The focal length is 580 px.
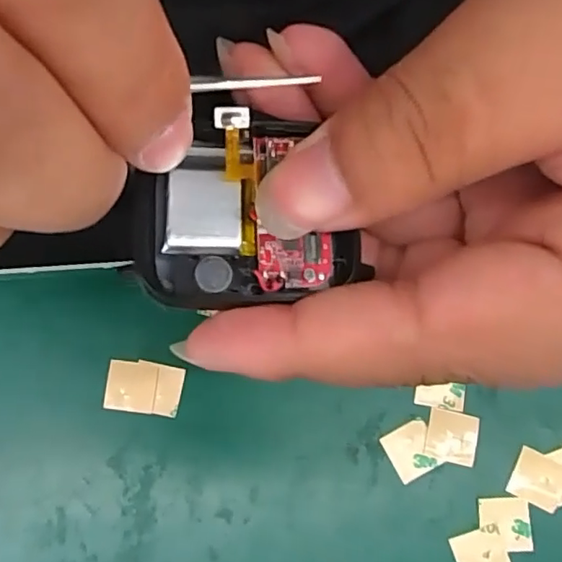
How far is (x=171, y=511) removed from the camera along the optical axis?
0.548 feet

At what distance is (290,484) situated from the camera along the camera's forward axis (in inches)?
6.74

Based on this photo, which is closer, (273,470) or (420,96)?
(420,96)

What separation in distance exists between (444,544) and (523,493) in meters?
0.028

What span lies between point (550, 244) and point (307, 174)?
42 millimetres

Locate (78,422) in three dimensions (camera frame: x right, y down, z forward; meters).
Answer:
(-0.062, 0.043, 0.172)

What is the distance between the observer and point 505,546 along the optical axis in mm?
171

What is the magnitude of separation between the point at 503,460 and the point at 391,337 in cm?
10.7

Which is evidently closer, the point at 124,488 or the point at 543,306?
the point at 543,306

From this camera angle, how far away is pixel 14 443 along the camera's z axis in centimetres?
16.9

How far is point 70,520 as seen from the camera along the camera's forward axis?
0.539 feet

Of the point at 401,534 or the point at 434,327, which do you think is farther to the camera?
the point at 401,534

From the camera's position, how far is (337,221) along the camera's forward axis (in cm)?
10.8

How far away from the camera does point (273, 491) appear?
0.560ft

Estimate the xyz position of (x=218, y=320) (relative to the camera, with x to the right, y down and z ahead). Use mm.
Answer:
(-12, 8, 108)

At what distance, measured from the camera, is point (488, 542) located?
0.560 ft

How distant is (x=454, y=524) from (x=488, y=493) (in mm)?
14

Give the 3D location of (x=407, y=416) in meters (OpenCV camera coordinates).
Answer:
(0.039, 0.042, 0.180)

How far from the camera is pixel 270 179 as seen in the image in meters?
0.112

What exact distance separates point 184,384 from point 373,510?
69 mm

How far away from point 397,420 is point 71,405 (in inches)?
3.96
